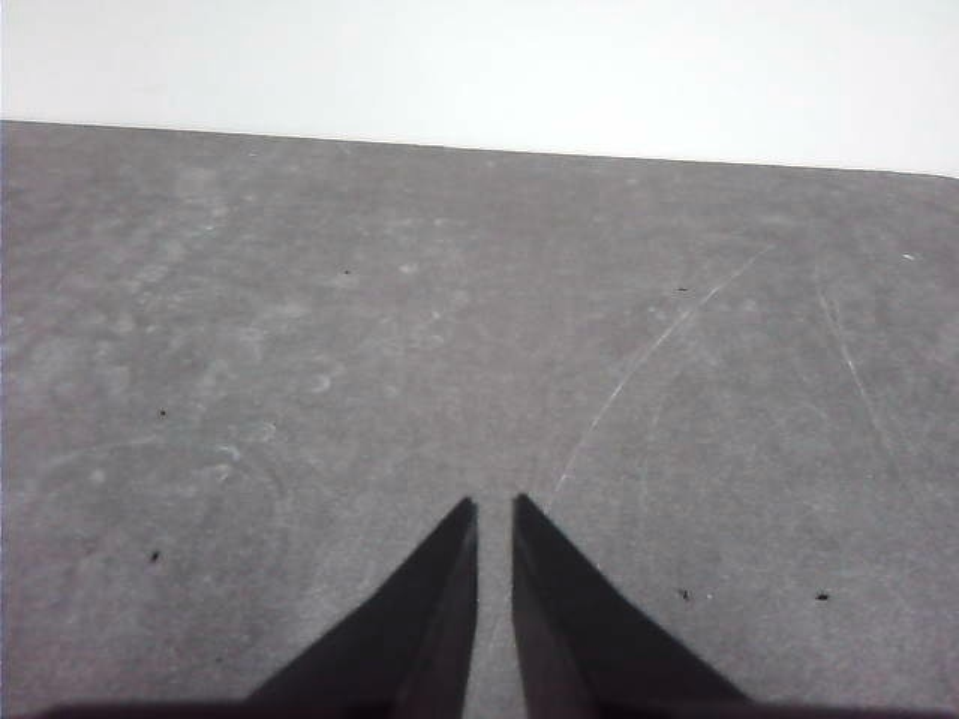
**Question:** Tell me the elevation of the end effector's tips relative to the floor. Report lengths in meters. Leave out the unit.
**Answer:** 0.115

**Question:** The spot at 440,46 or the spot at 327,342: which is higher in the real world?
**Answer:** spot at 440,46

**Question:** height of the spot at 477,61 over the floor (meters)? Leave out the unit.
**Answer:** 0.083

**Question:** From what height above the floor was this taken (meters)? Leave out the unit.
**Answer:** 0.208

